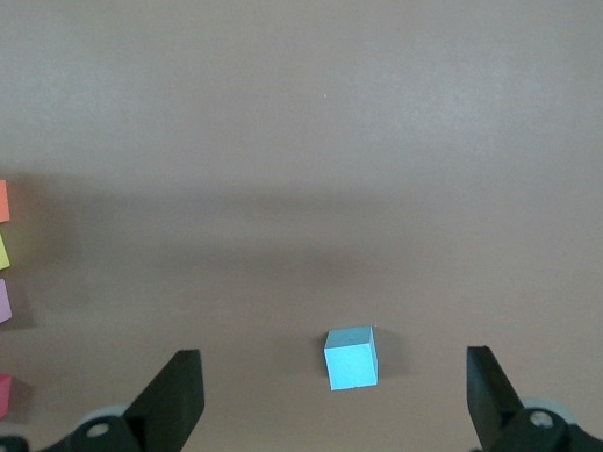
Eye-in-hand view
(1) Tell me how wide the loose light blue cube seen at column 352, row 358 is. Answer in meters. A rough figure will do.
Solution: 0.07m
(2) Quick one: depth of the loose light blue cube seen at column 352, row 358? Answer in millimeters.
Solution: 582mm
